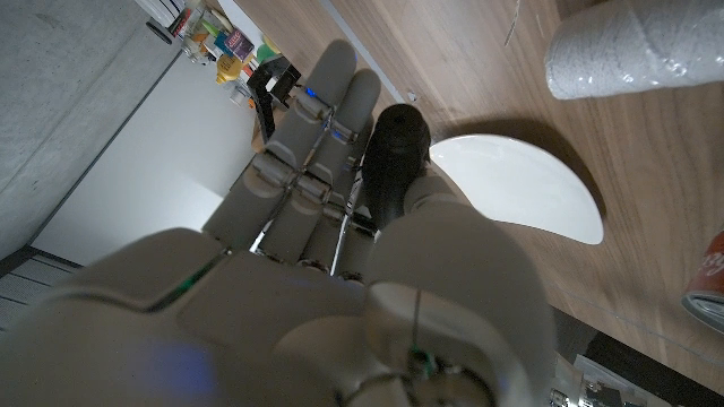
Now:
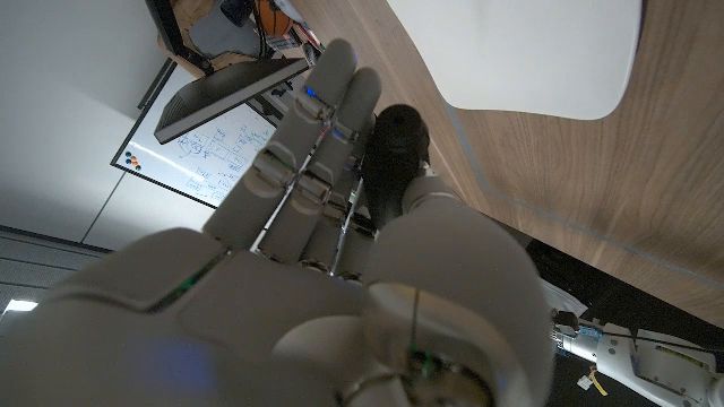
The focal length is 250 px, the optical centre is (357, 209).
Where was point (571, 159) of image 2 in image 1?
[595, 263]
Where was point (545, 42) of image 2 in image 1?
[541, 196]
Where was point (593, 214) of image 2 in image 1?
[636, 310]
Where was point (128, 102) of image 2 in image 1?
[222, 185]
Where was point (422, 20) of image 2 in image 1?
[457, 171]
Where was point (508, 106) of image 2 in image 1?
[528, 223]
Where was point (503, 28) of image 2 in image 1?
[512, 184]
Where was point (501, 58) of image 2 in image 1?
[515, 197]
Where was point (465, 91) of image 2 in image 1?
[493, 209]
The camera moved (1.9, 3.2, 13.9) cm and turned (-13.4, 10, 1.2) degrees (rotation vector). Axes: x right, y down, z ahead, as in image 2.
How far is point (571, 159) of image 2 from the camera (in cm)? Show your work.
Same point in image 1: (595, 263)
Lens distortion: small
Without the rotation = (595, 263) rotated by (13.4, -10, -1.2) degrees = (520, 197)
Parallax in x = 520 − 571 = -51 px
Pixels from centre = 520 − 357 = 163 px
Depth = (focal length × move right − pixels from centre × move ahead) / parallax = (250 × 1.9 − 163 × 13.9) / (-51) = (475 − 2265.7) / (-51) = -1790.7 / (-51) = 35.1 cm
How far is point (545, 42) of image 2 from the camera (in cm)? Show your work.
Same point in image 1: (541, 196)
Lens distortion: small, but non-square pixels can throw off triangulation
Depth ≈ 22.0 cm
